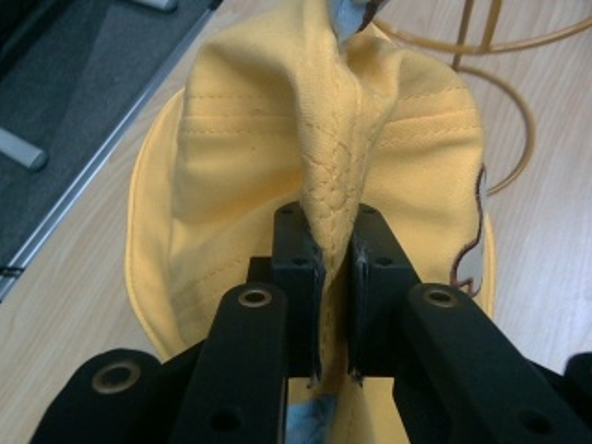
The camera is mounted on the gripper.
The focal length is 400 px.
1. Can you tell how far pixel (60, 150) is from the camera, in cm?
Approximately 131.3 cm.
2. Can you tell how far pixel (49, 185) is from the camera, in cm?
Approximately 126.2 cm.
3. Can you tell how far pixel (108, 32) is from the camera, in cm?
Approximately 151.0 cm.
4. Can you tell how far pixel (71, 300) is from the camera, in cm?
Approximately 38.6 cm.
5. Can you tell how far pixel (28, 389) is from the camera, in cm?
Approximately 35.7 cm.
6. Can you tell how far pixel (330, 328) is from the camera, in cm?
Approximately 9.1 cm.
